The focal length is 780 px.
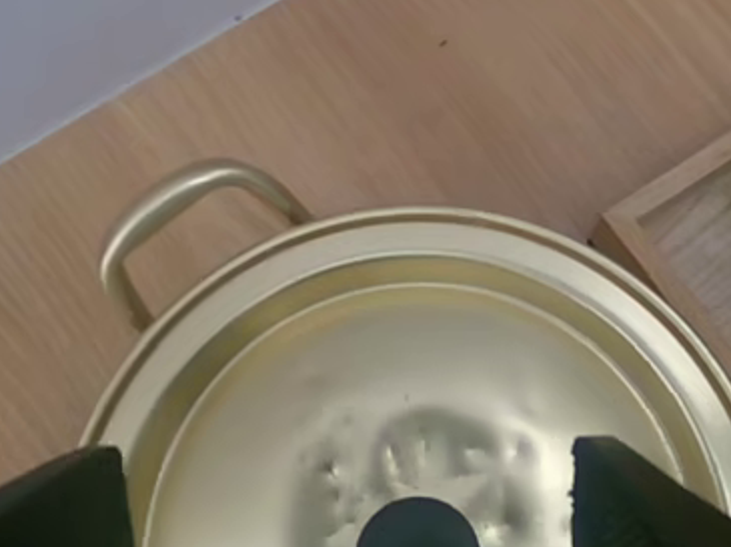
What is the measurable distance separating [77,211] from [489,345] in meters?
0.177

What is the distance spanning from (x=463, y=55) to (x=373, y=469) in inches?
7.09

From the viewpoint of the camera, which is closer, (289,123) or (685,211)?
(685,211)

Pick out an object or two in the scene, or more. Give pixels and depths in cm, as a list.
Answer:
- lid [389,413]: 18.9 cm

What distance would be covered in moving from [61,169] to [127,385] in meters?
0.139

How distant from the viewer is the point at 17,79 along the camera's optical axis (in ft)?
0.925

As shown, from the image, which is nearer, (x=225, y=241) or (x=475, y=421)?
(x=475, y=421)

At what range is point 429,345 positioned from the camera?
0.195 m

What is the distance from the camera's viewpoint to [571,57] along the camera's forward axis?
296 mm

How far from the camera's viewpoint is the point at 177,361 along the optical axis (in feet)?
0.649

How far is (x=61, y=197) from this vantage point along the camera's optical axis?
0.989ft

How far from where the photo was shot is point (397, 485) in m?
0.180

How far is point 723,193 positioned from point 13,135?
26.0 cm

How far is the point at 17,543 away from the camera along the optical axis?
0.091m

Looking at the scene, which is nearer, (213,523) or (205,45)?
(213,523)

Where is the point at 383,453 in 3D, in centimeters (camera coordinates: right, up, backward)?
(0.4, -4.3, -18.5)

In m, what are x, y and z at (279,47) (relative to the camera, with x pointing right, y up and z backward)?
(-0.033, 0.088, -0.312)

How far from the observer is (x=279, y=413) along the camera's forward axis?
195 millimetres
